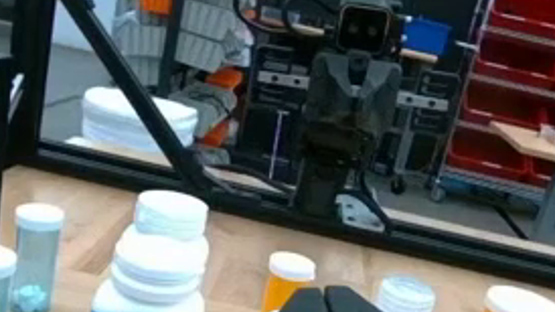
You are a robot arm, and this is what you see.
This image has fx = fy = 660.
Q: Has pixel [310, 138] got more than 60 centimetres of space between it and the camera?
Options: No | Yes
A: Yes
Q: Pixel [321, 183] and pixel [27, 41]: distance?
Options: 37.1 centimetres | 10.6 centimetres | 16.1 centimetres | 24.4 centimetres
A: 37.1 centimetres
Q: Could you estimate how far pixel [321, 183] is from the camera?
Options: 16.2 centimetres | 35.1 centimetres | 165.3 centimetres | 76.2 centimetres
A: 76.2 centimetres
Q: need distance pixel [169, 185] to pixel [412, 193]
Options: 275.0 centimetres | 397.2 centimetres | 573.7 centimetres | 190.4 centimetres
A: 397.2 centimetres
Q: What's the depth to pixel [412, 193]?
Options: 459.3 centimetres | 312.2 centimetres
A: 459.3 centimetres
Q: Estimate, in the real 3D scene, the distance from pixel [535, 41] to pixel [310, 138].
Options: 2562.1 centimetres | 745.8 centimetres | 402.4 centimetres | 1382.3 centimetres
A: 402.4 centimetres
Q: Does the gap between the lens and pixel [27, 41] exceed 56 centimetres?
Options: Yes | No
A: Yes
